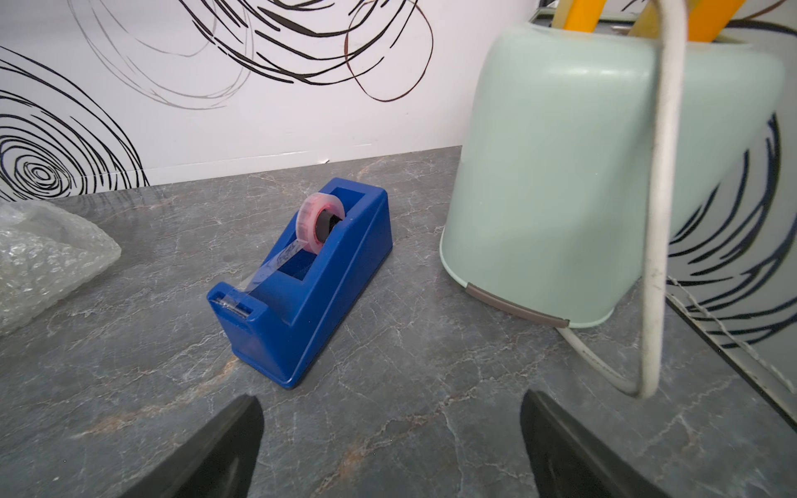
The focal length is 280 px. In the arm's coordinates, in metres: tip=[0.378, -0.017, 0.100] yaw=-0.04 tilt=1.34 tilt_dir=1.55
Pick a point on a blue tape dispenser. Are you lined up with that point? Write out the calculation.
Blue tape dispenser: at (255, 317)
Spot straight below the gripper: (402, 481)
Offset right in the image ~ -0.079 m
Offset up in the image ~ 0.056 m
Image right, in the arm's axes = (cos(yaw), sin(yaw)) = (cos(-0.04), sin(-0.04)) = (0.999, -0.040)
Image up, in the arm's axes = (-sin(yaw), cos(yaw)) = (0.040, 0.999)
Move = offset right * image right + offset up * image up = -0.079 * (0.999, -0.040) + 0.056 * (0.040, 0.999) = (-0.077, 0.059) m
Target = tip + move = (0.378, -0.017) + (-0.077, 0.059) = (0.301, 0.042) m
Length of the move = sqrt((-0.077)**2 + 0.059**2) = 0.097 m
Lined up (within 0.02 m)? 0.097 >= 0.02, so no
